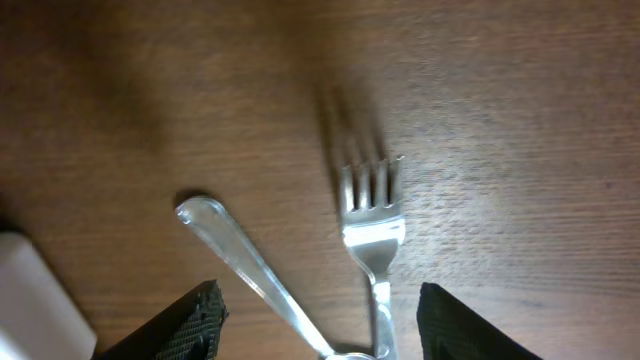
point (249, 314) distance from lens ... 17.2 centimetres
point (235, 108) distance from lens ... 11.2 centimetres
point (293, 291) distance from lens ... 16.3 centimetres
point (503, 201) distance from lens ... 13.6 centimetres
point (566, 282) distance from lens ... 16.5 centimetres
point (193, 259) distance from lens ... 14.9 centimetres
